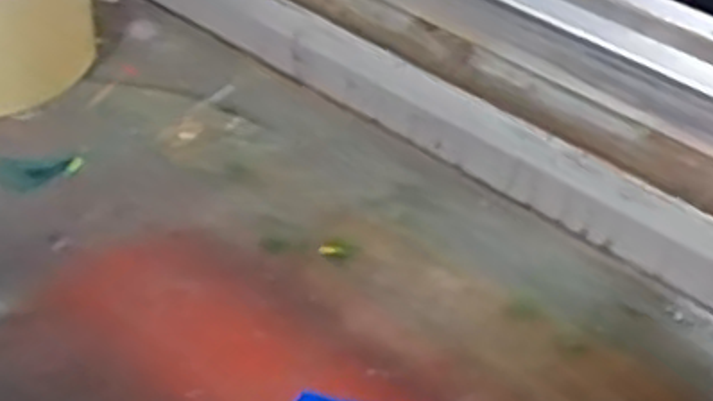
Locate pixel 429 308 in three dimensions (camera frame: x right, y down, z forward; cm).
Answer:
(2.4, 3.5, 36.3)

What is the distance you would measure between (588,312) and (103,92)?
20.2 centimetres

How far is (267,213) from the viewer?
39.3 cm

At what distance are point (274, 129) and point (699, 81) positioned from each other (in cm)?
16.4

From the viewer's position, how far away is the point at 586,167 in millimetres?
428

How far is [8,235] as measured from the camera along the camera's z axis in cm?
36.8

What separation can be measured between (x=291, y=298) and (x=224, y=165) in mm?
71

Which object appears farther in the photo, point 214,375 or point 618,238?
point 618,238

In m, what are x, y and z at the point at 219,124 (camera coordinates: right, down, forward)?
(-0.053, -0.029, 0.424)

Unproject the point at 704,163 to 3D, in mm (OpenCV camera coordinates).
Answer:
(131, -14, 421)

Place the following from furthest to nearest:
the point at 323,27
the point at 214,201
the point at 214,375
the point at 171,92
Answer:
the point at 323,27, the point at 171,92, the point at 214,201, the point at 214,375

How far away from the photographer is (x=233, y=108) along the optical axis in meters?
0.431

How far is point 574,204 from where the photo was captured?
0.444m

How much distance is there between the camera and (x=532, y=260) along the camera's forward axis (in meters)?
0.385

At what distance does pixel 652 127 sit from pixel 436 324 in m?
0.135

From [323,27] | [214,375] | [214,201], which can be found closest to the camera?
[214,375]

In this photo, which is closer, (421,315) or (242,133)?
(421,315)

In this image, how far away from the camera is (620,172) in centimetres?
41.8

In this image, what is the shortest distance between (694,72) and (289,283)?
7.15 inches

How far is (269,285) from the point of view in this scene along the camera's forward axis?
364 millimetres

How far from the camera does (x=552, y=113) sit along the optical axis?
43.9cm

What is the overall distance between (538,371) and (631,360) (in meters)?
0.031

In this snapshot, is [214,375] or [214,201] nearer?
[214,375]
